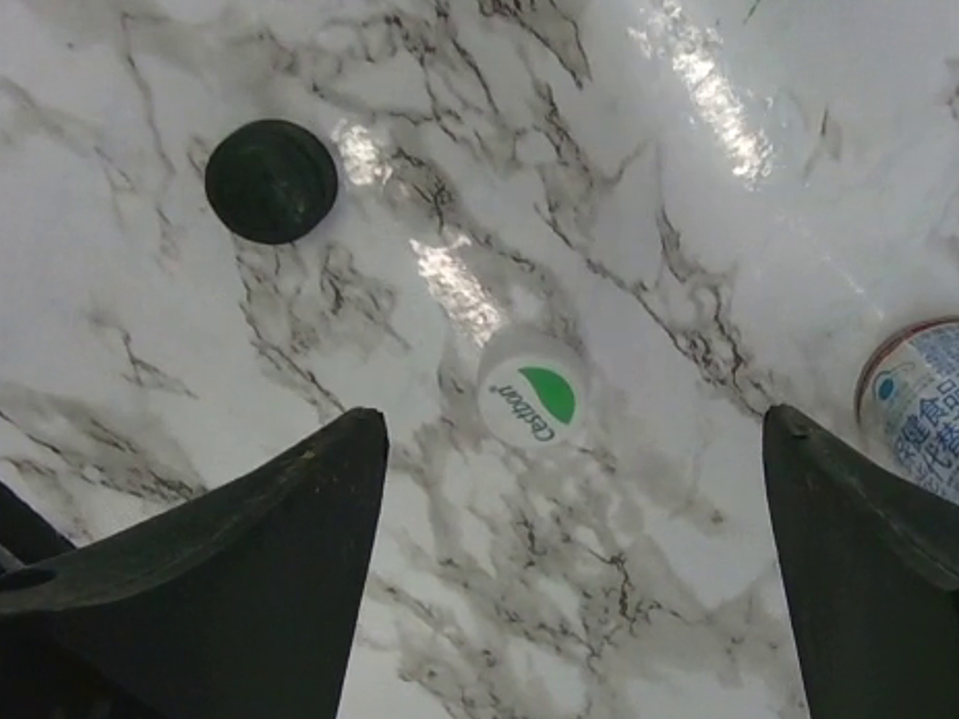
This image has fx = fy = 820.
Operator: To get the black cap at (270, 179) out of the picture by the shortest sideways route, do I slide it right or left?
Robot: Left
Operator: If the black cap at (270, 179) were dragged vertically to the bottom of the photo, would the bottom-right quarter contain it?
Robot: No
